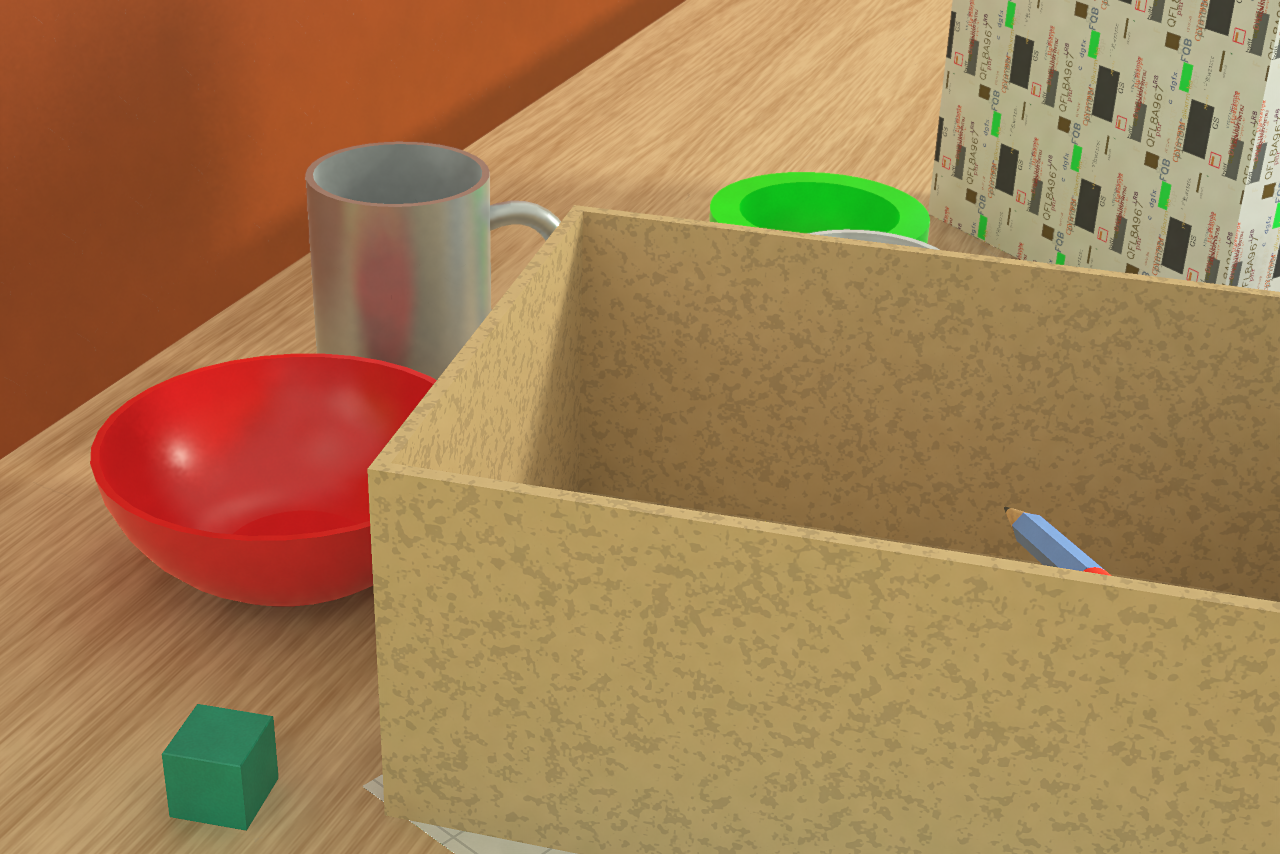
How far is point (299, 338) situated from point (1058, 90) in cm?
38.4

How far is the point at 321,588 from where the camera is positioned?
599mm

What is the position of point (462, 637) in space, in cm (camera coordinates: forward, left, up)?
(49.7, 4.9, -5.9)

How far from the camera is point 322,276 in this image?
2.337ft

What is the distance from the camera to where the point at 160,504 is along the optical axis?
0.654 meters

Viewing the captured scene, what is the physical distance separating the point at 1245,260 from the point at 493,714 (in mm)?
469

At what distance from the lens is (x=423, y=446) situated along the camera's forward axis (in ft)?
1.662

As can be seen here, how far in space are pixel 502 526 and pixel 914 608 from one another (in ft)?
0.362

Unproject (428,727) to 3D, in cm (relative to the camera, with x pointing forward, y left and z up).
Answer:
(51.6, 6.1, -8.7)

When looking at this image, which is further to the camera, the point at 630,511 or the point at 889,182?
the point at 889,182

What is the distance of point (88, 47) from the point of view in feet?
2.860

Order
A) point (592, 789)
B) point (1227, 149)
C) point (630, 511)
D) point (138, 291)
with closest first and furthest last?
point (630, 511), point (592, 789), point (1227, 149), point (138, 291)

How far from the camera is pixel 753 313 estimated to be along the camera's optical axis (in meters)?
0.646

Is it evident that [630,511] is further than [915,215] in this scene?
No

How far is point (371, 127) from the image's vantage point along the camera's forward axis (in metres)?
1.147

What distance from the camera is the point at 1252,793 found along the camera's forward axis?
45.7 centimetres

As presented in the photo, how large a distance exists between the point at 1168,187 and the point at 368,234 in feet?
1.238

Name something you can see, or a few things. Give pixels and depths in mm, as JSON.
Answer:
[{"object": "block", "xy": [220, 766], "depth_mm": 518}]
